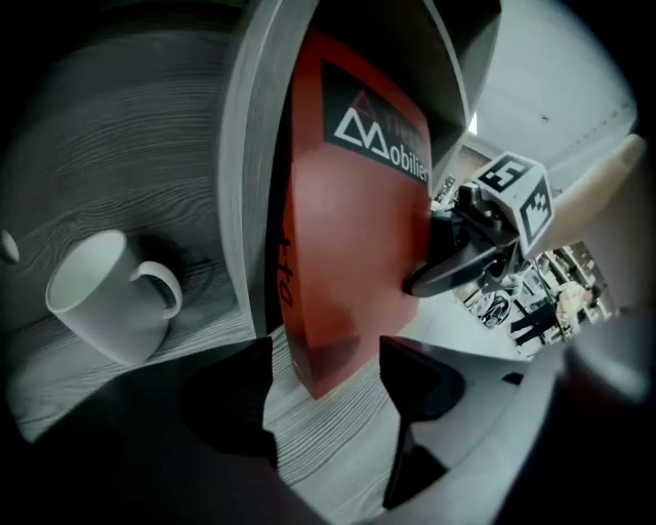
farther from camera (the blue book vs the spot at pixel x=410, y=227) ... Can't see any blue book.
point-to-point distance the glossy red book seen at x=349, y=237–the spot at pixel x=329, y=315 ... 4.7 centimetres.
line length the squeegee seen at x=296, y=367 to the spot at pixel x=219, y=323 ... Squeegee not found.
